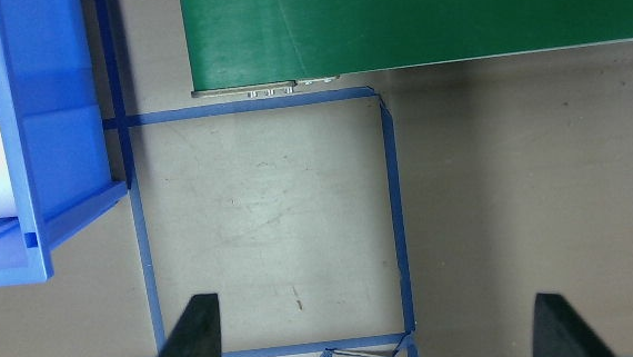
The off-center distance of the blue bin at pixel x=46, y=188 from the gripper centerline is 0.225 metres to the left.
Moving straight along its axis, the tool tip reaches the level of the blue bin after 0.204 metres.
